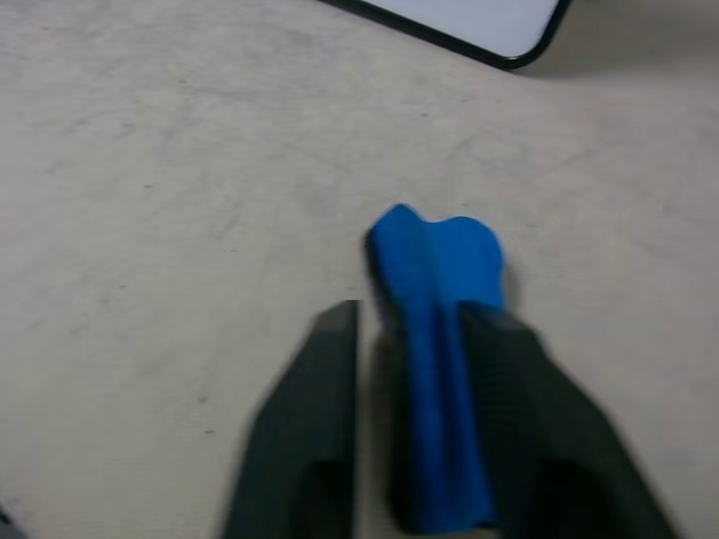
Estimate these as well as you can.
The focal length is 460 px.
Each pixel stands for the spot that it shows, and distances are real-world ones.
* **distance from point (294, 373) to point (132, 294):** 6.5 cm
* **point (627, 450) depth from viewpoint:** 6.3 cm
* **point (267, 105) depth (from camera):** 15.8 cm
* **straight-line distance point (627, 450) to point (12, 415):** 11.7 cm
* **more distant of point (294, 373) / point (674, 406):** point (674, 406)
